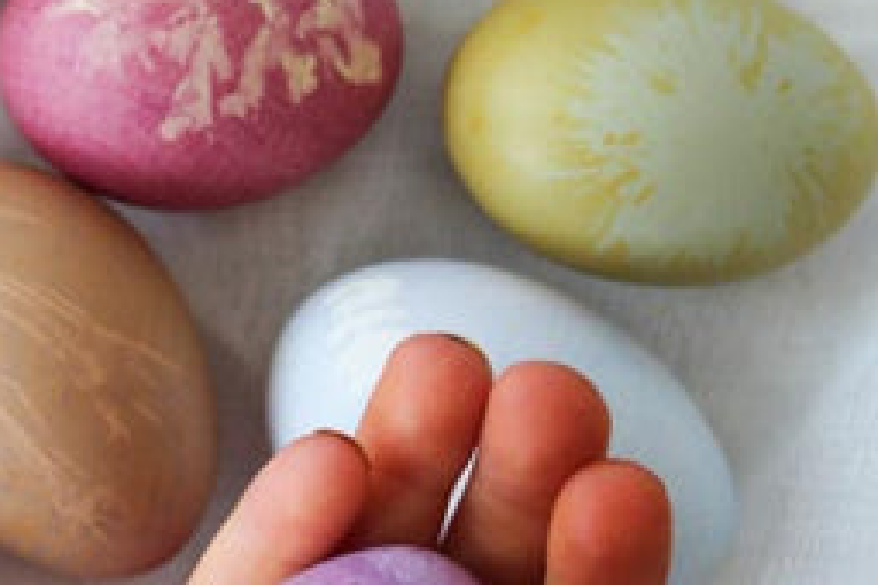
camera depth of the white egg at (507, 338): 38 cm
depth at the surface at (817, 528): 41 cm
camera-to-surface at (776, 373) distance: 41 cm
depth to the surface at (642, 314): 41 cm
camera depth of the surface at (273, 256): 41 cm
